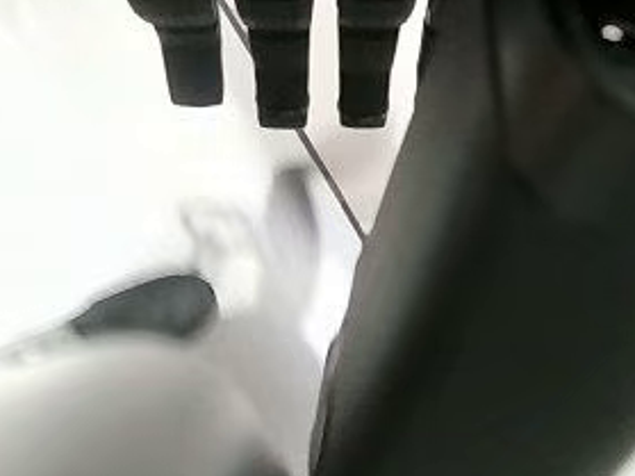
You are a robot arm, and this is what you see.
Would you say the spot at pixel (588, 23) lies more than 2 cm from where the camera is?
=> Yes
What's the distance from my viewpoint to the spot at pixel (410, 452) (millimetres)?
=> Depth: 78 mm.
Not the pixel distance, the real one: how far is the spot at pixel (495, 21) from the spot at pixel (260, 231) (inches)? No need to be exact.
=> Estimated: 22 in.
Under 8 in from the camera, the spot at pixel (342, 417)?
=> Yes
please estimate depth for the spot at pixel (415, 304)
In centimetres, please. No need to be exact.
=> Approximately 7 cm.
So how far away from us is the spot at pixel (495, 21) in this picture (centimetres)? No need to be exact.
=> 5 cm from the camera.
